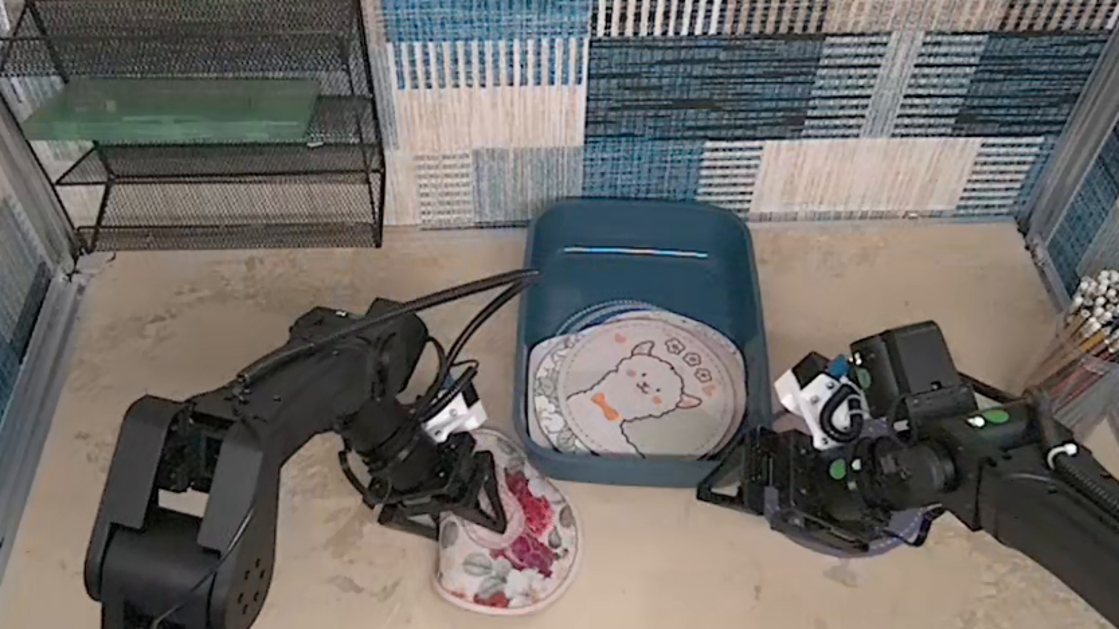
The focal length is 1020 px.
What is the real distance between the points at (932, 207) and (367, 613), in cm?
84.4
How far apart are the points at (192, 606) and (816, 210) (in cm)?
94.2
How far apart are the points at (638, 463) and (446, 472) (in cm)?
22.3
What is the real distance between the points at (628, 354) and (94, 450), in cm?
55.9
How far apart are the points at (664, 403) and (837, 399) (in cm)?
24.9
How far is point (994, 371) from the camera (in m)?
1.087
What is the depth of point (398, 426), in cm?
86.3
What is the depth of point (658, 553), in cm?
96.6
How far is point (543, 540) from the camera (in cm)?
96.3
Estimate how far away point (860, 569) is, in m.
0.953
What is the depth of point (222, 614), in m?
0.570
